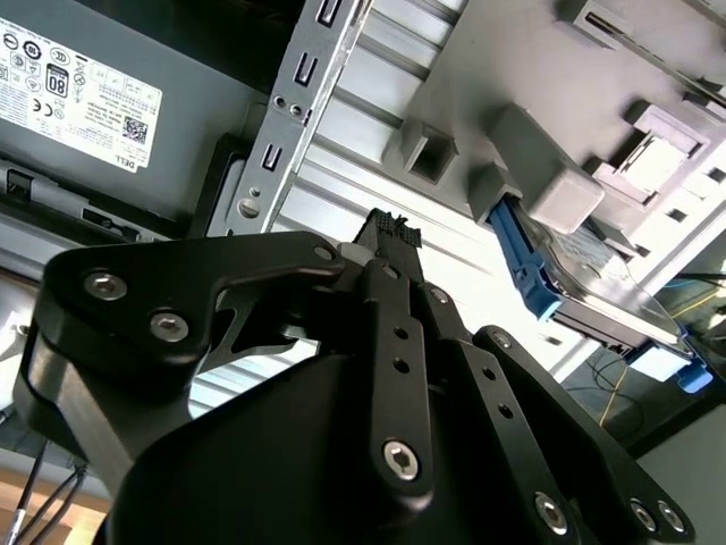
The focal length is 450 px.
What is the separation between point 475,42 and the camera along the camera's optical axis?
304 mm

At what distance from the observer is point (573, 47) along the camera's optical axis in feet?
0.987

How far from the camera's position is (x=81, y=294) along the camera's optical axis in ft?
0.227

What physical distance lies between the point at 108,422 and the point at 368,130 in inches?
12.28

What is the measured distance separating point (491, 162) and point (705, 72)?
5.85 inches

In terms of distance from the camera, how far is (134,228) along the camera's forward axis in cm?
21.0

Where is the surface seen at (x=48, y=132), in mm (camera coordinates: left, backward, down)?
(139, -197, -61)

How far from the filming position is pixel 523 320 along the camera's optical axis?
43.8 cm

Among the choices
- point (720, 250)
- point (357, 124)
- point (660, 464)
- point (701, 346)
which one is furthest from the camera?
point (660, 464)

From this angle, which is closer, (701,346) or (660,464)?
(701,346)

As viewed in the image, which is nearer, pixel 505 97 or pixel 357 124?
pixel 505 97

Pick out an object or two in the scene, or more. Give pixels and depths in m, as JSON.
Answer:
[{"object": "grey holder", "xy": [533, 159], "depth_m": 0.244}]

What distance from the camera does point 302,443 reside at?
68mm

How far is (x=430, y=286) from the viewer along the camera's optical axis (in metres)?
0.129

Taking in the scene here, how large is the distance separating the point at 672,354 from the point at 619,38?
7.67 inches

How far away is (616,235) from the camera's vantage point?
35.0 centimetres

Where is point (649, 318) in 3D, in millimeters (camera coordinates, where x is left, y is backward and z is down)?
(-164, -253, 27)

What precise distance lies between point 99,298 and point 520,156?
250mm
